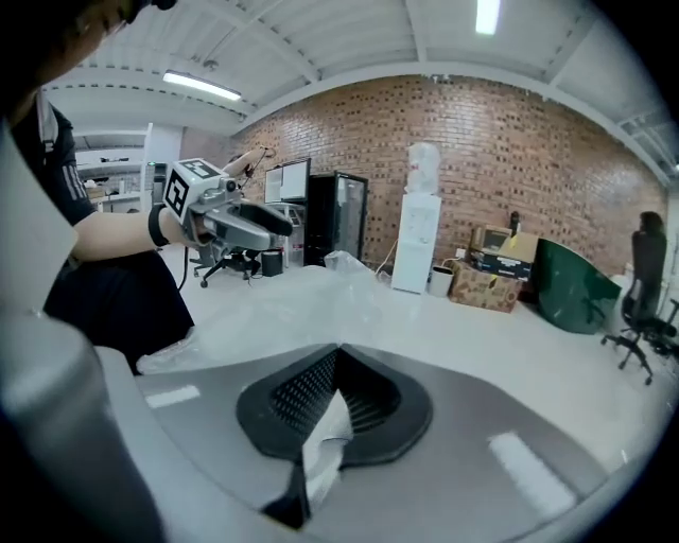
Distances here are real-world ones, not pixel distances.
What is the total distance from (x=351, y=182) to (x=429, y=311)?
135.7cm

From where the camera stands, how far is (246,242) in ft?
0.596

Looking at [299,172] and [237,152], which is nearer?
[299,172]

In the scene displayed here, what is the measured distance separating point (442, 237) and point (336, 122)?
73.47 inches

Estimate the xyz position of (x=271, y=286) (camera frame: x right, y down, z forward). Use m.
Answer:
(-0.590, 0.181, 1.313)

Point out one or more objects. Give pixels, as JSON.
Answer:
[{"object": "water dispenser", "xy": [417, 243]}, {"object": "bag", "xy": [309, 301]}]

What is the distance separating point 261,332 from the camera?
2.552 ft

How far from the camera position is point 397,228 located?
5.469ft

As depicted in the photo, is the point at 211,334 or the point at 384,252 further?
the point at 384,252

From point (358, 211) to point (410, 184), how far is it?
23.67 inches

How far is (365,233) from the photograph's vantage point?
1.848 m

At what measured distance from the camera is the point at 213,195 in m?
0.177

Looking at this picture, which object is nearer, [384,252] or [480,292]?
[480,292]

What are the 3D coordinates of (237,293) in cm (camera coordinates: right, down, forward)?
(-82.5, 22.0, 115.4)

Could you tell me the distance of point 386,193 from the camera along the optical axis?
161.4 cm

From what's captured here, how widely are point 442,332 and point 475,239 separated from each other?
97.5cm

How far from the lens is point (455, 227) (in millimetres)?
1389

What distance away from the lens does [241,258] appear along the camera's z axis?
1.588 meters
